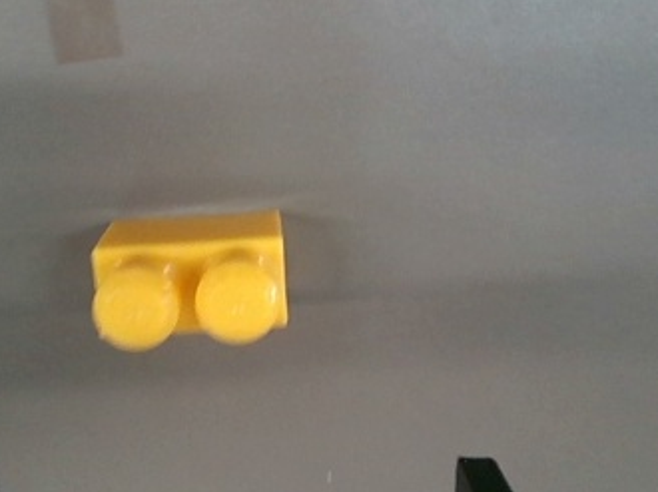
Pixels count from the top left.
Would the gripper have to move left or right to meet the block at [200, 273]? Left.
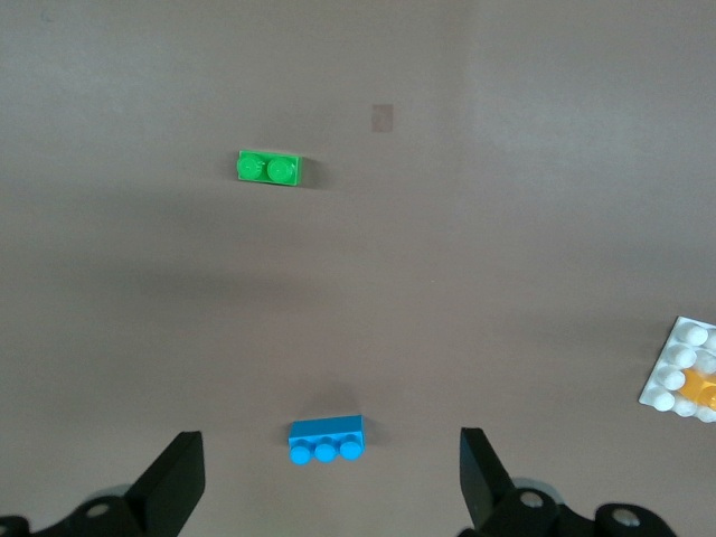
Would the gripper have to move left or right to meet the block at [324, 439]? Left.
